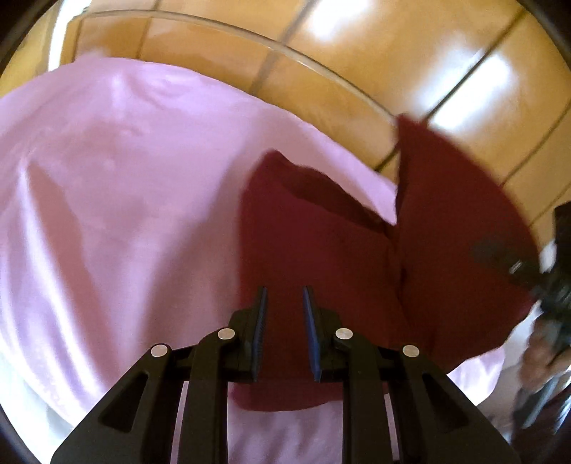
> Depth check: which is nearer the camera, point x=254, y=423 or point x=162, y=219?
point x=254, y=423
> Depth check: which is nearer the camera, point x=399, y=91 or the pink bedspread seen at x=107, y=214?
pink bedspread seen at x=107, y=214
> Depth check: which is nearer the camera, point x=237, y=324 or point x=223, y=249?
point x=237, y=324
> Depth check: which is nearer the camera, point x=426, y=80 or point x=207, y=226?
point x=207, y=226
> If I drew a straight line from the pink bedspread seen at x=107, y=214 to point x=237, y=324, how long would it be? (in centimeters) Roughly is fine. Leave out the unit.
16
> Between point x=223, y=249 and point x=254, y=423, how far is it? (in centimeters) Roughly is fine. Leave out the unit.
15
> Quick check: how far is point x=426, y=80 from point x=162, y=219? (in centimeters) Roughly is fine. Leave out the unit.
59
